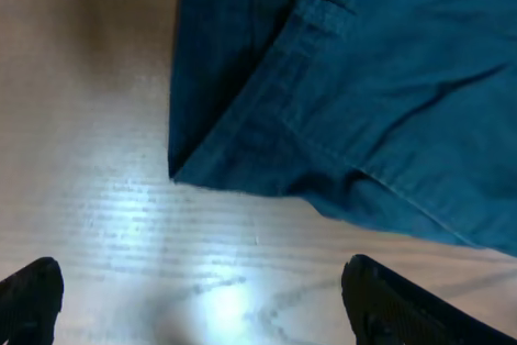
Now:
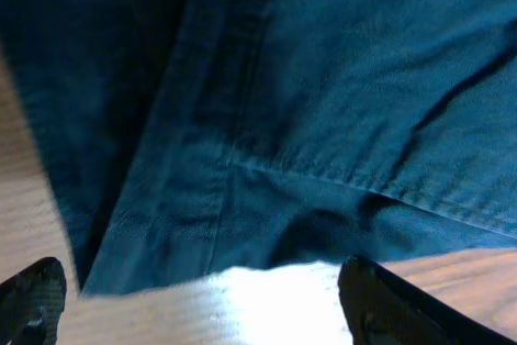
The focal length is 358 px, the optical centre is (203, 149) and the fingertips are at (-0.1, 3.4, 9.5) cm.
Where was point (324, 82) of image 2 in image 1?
[339, 92]
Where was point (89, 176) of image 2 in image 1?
[192, 115]
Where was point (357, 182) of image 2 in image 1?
[346, 157]
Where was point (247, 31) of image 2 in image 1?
[306, 51]
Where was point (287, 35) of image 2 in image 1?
[324, 61]
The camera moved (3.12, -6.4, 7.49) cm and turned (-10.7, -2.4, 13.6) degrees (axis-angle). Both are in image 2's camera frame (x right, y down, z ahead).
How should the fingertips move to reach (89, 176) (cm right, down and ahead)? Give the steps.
Same point in image 1: (192, 115)
Lens distortion: small
With the camera's turn undone = (192, 115) rotated by (10.7, 2.4, -13.6) degrees = (191, 48)
Shift in y = 48 - 176 = -128 px
Pixels from centre = 48 - 149 = -101 px
Depth = (focal length * move down - pixels from centre * move ahead) / shift = (358 * (-6.4) - (-101) * 7.49) / (-128) = (-2291.2 - (-756.49)) / (-128) = -1534.71 / (-128) = 12.0 cm
Right of the camera = (x - centre x) * depth / focal length = (89 - 203) * 12.0 / 358 = -3.8 cm
Down from the camera = (y - centre y) * depth / focal length = (176 - 149) * 12.0 / 358 = 0.9 cm
From the fingertips = (right, down, depth) - fingertips = (-3.8, 0.9, 12.0) - (-0.1, 3.4, 9.5) = (-3.7, -2.5, 2.5) cm
Would closing now pinch that exact spot? no
